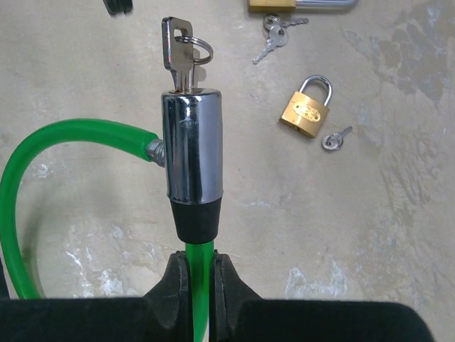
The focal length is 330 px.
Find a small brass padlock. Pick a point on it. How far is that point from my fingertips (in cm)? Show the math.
Where the fingertips would meet: pixel (202, 265), depth ≈ 14.6 cm
Small brass padlock: pixel (304, 114), depth ≈ 29.7 cm
Forward = object depth - fingertip depth = 29.7 - 14.6 = 15.1 cm
Right of the fingertips ≈ 9.1 cm
Down from the fingertips ≈ -10.0 cm
Straight-line distance = √(forward² + right² + down²) = √(15.1² + 9.1² + (-10.0)²) = 20.3 cm
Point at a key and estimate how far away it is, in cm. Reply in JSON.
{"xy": [278, 34], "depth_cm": 31.6}
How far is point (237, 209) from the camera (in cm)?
29.8
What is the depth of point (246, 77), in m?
0.311
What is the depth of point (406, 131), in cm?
31.4
